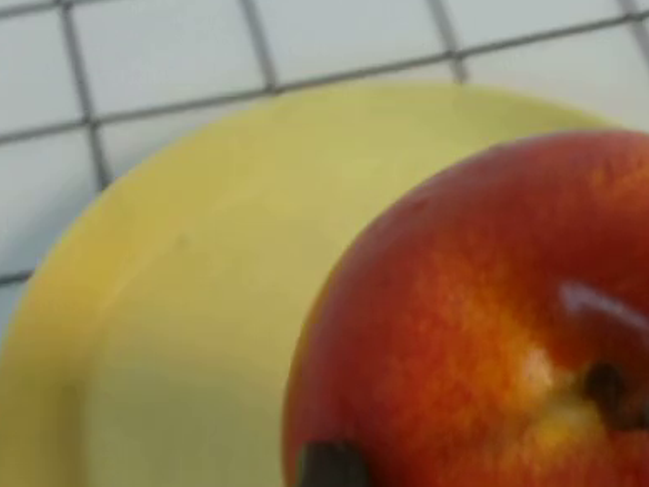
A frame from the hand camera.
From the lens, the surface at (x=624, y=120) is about 26 centimeters away.
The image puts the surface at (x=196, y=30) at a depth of 28 centimeters.
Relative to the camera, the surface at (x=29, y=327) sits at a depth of 22 centimeters.
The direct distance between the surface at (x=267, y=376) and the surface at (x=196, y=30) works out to 10 centimeters.
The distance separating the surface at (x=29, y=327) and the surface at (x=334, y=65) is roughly 11 centimeters.
